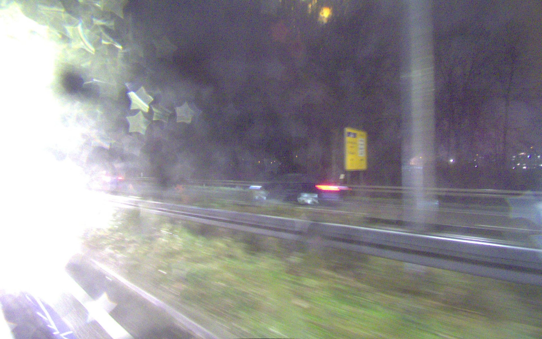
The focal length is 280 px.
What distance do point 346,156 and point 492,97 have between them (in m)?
27.5

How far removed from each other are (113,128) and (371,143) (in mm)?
57813

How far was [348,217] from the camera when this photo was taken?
10.9 meters

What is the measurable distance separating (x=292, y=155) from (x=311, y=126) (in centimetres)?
360

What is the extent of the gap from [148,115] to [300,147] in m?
58.7

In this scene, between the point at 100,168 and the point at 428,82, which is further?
the point at 100,168

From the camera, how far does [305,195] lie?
39.8ft

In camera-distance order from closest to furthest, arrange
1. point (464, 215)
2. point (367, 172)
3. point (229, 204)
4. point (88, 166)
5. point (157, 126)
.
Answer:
1. point (229, 204)
2. point (464, 215)
3. point (367, 172)
4. point (88, 166)
5. point (157, 126)

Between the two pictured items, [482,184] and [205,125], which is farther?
[205,125]

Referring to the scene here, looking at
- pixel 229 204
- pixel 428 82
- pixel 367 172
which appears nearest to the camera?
pixel 428 82

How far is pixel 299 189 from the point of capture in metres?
12.4

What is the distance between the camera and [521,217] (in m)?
2.49

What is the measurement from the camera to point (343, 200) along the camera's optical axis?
36.3ft

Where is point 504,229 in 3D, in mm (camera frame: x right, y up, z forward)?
(8804, -2208, 10442)

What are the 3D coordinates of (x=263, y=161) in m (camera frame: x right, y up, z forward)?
(-0.40, 0.95, 39.02)

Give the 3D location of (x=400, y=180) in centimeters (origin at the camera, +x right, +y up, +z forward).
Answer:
(768, -64, 1613)

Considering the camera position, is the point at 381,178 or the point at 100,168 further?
the point at 100,168

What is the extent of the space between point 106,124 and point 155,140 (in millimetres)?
10464

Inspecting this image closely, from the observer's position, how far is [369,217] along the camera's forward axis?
899 centimetres

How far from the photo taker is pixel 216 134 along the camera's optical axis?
5962 cm

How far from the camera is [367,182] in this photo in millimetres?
15841

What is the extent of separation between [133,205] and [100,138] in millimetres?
63140

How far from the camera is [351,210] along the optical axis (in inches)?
423
